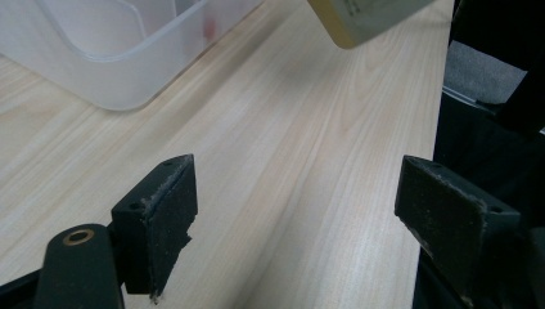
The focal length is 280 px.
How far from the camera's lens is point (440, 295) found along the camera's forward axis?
212 mm

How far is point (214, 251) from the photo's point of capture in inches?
5.68

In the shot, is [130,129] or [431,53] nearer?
[130,129]

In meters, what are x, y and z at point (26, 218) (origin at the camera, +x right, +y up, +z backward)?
(-0.122, -0.032, -0.137)

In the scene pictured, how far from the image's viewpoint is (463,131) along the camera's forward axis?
1.087ft

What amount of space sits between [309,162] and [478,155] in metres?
0.245

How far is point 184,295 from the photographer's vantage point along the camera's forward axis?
131mm

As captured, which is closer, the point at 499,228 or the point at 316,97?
the point at 499,228

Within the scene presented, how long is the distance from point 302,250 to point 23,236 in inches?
5.45

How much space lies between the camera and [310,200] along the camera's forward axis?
17.1 cm

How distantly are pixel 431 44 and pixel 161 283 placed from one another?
13.34 inches

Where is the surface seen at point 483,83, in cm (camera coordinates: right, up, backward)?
(102.5, 34.1, -132.9)

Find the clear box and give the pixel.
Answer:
(121, 58)

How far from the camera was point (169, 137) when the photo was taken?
0.581 feet

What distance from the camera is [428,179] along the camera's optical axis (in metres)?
0.080

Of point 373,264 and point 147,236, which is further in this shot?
point 373,264

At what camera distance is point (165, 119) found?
0.603 feet

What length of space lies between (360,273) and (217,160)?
0.344 ft
